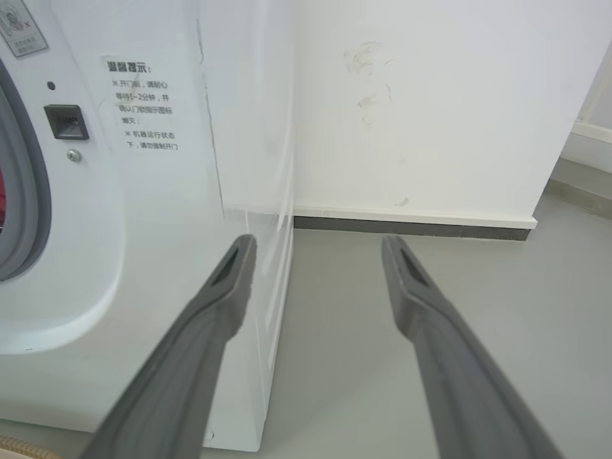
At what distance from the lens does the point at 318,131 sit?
803mm

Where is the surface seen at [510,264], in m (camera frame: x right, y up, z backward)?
(0.554, -0.094, -0.829)

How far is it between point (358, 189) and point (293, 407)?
567 mm

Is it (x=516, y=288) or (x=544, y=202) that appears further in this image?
(x=544, y=202)

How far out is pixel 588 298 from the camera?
2.377 ft

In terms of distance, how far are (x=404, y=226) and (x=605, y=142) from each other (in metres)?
0.952

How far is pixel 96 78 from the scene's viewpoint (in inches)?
6.62

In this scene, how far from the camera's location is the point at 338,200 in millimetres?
908

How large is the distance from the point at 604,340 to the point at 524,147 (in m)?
0.470

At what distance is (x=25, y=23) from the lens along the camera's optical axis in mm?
172

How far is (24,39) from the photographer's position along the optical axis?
0.178 m

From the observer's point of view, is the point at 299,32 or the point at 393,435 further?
the point at 299,32

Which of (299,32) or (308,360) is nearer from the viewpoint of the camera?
(308,360)

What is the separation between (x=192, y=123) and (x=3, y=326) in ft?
1.182

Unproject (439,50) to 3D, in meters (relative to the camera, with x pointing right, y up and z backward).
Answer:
(0.294, 0.394, -0.673)

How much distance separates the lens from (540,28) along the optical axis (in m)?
0.625

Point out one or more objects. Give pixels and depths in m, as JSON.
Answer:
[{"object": "dark skirting", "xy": [411, 226], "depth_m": 0.918}]

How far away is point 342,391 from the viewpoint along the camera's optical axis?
55.4cm
